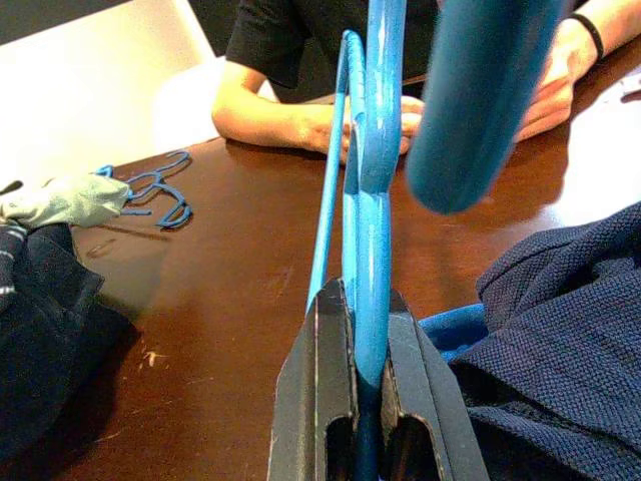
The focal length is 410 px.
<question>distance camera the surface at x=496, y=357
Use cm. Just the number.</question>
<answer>10.9</answer>
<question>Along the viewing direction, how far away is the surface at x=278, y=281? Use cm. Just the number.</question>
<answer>30.6</answer>
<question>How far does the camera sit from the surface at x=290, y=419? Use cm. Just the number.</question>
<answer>6.5</answer>
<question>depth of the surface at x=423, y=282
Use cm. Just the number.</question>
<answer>25.6</answer>
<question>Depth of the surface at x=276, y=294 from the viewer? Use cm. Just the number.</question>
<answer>29.3</answer>
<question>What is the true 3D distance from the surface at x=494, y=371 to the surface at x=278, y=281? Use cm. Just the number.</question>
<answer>21.3</answer>
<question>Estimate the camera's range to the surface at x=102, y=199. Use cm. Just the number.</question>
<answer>34.6</answer>
